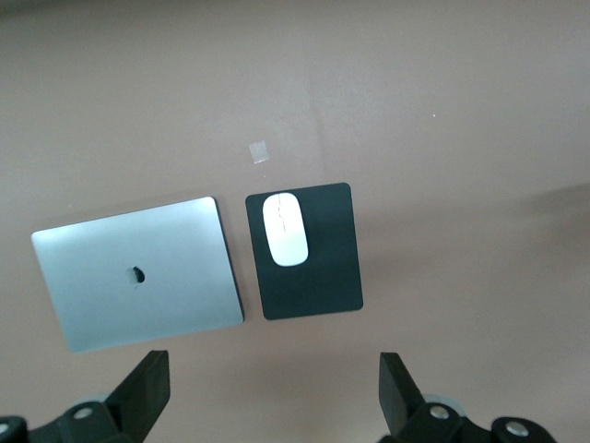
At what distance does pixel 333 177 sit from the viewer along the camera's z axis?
54.5cm

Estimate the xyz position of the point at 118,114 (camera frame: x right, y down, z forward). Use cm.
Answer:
(-27.2, -16.8, 53.9)

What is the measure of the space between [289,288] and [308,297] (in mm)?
35

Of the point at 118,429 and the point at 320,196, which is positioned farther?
the point at 320,196

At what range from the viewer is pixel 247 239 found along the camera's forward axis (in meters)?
0.566

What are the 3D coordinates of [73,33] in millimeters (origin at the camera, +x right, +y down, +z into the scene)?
(-330, -282, 520)

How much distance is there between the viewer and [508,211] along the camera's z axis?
0.545 metres

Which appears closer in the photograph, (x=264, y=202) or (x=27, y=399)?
(x=264, y=202)

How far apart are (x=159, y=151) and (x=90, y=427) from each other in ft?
1.646

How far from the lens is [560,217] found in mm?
544

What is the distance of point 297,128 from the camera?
21.02 inches

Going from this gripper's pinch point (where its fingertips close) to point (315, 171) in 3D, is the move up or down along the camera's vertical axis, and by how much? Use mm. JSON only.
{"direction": "up", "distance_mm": 145}

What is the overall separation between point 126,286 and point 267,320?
23.6 centimetres

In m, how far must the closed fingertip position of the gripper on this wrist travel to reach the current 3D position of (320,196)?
0.402

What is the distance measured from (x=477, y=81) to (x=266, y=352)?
53.0cm

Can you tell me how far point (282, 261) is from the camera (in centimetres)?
55.3

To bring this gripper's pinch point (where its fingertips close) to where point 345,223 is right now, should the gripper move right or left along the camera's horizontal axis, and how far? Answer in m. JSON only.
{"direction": "right", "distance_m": 0.084}

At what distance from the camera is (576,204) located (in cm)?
54.0

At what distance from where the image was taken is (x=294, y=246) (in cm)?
54.7

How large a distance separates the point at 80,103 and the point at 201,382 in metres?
0.489

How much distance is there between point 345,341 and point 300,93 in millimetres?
397

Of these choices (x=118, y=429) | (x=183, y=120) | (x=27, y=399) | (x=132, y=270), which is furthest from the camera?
(x=27, y=399)

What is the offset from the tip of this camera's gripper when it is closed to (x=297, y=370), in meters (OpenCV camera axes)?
(0.009, 0.182, 0.437)

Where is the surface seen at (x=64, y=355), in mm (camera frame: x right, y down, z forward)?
(-404, 225, 611)

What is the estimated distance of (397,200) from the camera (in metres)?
0.547

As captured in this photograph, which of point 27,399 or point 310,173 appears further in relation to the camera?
point 27,399

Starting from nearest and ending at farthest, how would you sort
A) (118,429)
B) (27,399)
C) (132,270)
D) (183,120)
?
(118,429) < (183,120) < (132,270) < (27,399)
